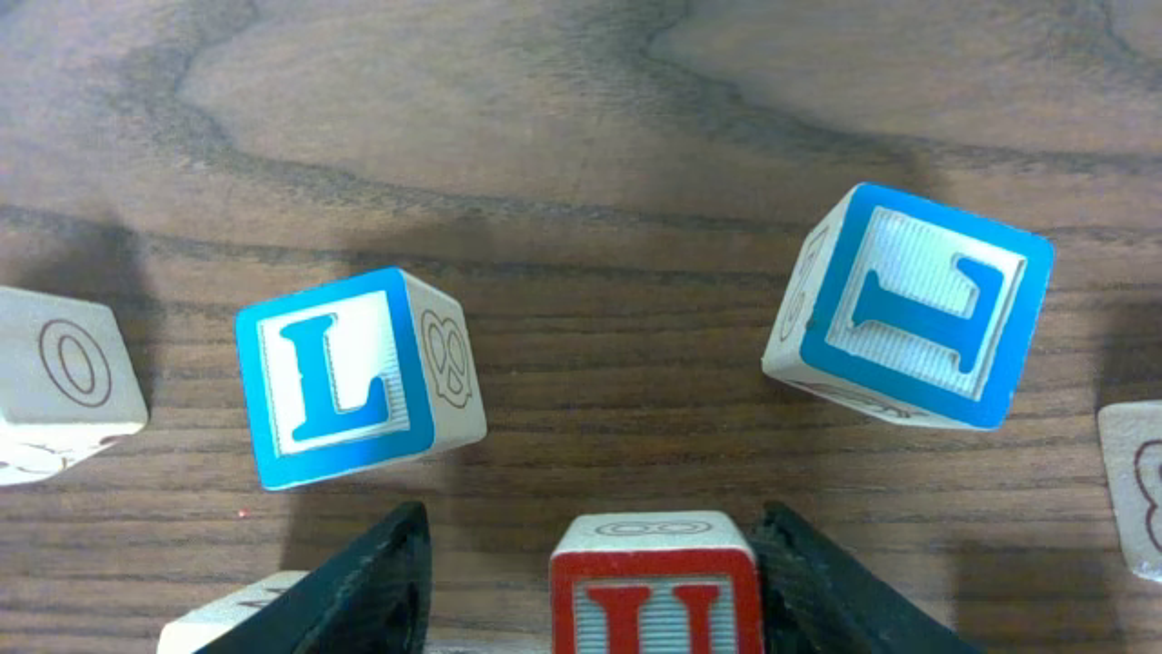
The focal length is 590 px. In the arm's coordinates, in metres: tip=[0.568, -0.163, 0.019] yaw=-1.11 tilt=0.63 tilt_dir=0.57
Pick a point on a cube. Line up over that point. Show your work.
Cube: pixel (650, 571)
Where the gripper would land: (579, 536)
Error right in the image ≈ 0.011 m
Error up in the image ≈ -0.003 m
Image right, in the arm's axes = (cos(yaw), sin(yaw)) = (cos(-1.11), sin(-1.11)) = (0.445, -0.896)
Image up, in the arm's axes = (-sin(yaw), cos(yaw)) = (0.896, 0.445)
Move = error right · image right + error up · image up = 0.011 · (0.445, -0.896) + (-0.003) · (0.896, 0.445) = (0.002, -0.011) m
New position = tip + move = (0.568, -0.163) + (0.002, -0.011) = (0.570, -0.174) m
Distance to move = √(0.002² + (-0.011)²) = 0.011 m
Lined up before moving (within 0.02 m)? 0.011 < 0.02, so yes
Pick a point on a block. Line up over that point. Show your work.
Block: pixel (360, 387)
Where the gripper would land: (579, 536)
Error right in the image ≈ -0.033 m
Error up in the image ≈ 0.023 m
Image right, in the arm's axes = (cos(yaw), sin(yaw)) = (cos(-1.11), sin(-1.11)) = (0.445, -0.896)
Image up, in the arm's axes = (-sin(yaw), cos(yaw)) = (0.896, 0.445)
Move = error right · image right + error up · image up = -0.033 · (0.445, -0.896) + 0.023 · (0.896, 0.445) = (0.006, 0.040) m
New position = tip + move = (0.568, -0.163) + (0.006, 0.040) = (0.574, -0.123) m
Distance to move = √(0.006² + 0.040²) = 0.040 m
Lined up before moving (within 0.02 m)? 0.040 ≥ 0.02, so no
